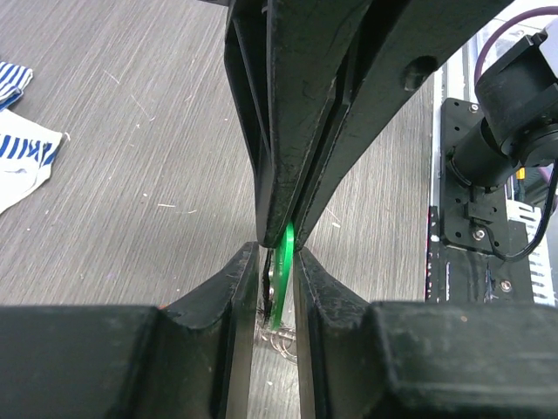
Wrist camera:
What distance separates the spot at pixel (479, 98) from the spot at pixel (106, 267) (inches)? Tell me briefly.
Just about 14.7 inches.

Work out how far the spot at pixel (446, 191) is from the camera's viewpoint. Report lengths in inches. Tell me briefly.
The spot at pixel (446, 191) sits about 14.5 inches away.

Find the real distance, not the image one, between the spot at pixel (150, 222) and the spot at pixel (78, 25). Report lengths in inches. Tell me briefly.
It's about 11.6 inches.

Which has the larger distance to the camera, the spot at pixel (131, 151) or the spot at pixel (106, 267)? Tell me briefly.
The farther one is the spot at pixel (131, 151).

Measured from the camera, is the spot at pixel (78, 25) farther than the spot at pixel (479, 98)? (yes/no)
Yes.

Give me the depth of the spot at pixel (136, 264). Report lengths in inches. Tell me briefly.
About 12.3 inches.

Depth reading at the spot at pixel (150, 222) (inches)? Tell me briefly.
13.0 inches from the camera.

